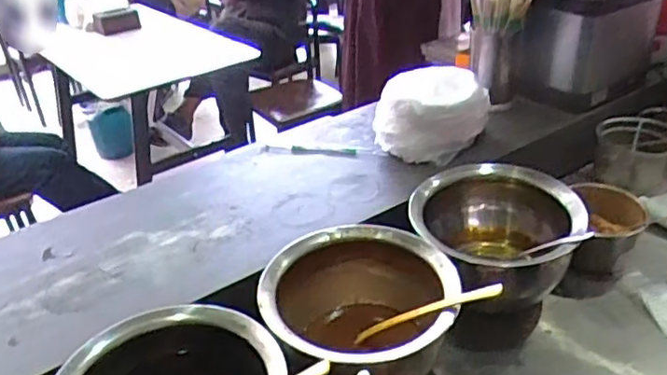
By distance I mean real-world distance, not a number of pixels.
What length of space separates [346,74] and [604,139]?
5.200 feet

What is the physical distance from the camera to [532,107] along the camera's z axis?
47.10 inches

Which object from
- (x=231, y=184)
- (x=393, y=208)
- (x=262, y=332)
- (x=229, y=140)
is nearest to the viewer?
(x=262, y=332)

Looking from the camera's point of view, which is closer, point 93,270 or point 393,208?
point 93,270

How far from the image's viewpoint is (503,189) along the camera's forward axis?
3.188ft

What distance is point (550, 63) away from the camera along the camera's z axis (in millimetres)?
1270

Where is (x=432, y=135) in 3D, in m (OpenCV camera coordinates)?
(0.170, -0.089, 1.051)

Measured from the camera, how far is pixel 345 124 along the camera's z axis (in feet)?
3.95

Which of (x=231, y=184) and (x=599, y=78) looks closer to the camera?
(x=231, y=184)

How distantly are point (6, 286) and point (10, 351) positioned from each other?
137 millimetres

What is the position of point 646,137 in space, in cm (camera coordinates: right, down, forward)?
(63.5, -10.1, 123.2)

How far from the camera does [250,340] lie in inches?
28.92

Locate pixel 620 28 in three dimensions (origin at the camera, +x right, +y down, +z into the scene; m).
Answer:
(0.552, -0.306, 1.165)

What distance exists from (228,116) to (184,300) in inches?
70.89

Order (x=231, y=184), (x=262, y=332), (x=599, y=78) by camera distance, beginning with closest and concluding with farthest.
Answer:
1. (x=262, y=332)
2. (x=231, y=184)
3. (x=599, y=78)

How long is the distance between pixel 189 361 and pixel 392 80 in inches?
22.60

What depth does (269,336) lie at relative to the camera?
0.71 metres

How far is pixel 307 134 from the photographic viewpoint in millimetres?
2151

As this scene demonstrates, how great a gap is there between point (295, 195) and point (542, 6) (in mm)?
630

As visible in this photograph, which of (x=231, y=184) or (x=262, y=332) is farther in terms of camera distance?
(x=231, y=184)

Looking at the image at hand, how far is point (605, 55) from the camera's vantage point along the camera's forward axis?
46.01 inches

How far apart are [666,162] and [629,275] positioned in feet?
0.94

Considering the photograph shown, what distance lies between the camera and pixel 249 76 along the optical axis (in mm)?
2528
